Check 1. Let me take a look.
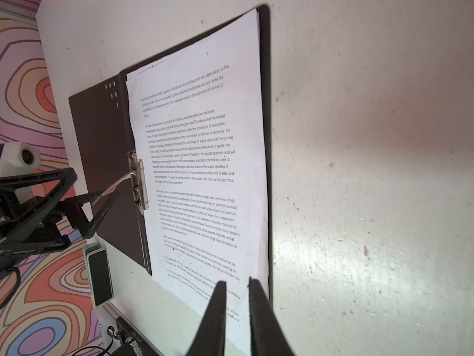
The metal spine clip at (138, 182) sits 312 mm from the camera.
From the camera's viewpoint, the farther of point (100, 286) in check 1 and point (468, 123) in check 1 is point (100, 286) in check 1.
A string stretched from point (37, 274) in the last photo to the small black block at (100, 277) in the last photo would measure 232 mm.
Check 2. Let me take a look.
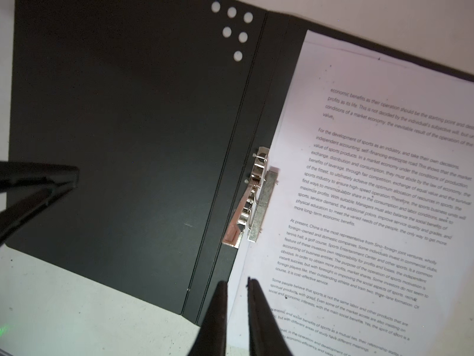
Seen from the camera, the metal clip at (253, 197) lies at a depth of 189 mm.
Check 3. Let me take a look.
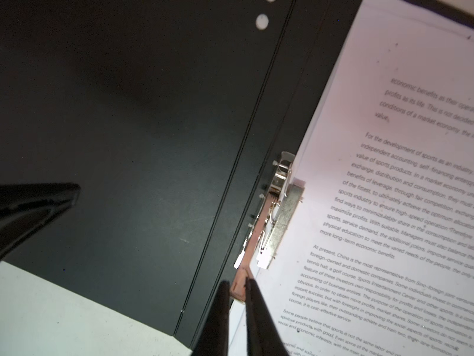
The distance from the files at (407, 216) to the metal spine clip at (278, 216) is 93 mm.
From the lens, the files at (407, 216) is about 146 mm away.
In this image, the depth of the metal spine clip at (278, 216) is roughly 156 mm.
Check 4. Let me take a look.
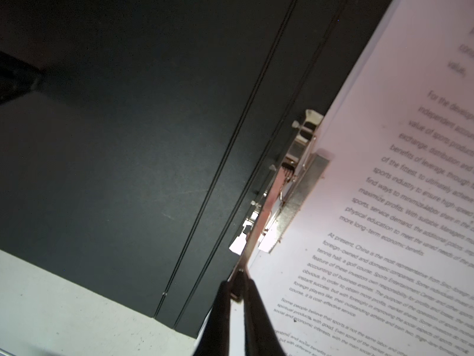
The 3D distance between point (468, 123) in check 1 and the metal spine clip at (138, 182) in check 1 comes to 346 mm.
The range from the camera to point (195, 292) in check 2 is 226 mm.
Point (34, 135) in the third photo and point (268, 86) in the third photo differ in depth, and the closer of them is point (268, 86) in the third photo.
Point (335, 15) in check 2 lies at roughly 167 mm from the camera.
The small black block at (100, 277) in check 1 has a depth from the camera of 479 mm.
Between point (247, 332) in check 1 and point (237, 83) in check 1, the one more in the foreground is point (237, 83) in check 1.
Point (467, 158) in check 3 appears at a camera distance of 133 mm.
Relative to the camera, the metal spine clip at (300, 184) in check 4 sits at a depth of 119 mm.
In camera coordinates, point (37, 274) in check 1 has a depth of 545 mm.
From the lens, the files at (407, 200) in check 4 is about 117 mm away.
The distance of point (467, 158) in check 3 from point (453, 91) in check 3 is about 44 mm.
